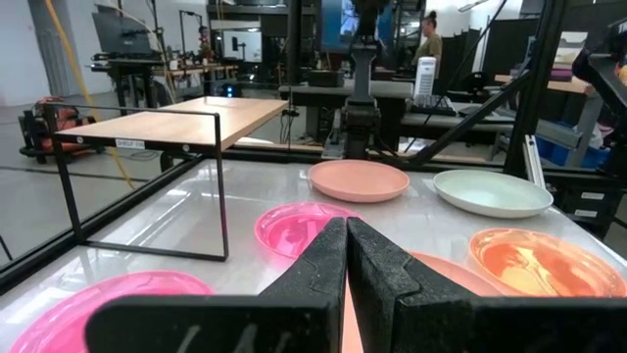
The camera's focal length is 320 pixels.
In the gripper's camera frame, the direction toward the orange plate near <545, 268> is down.
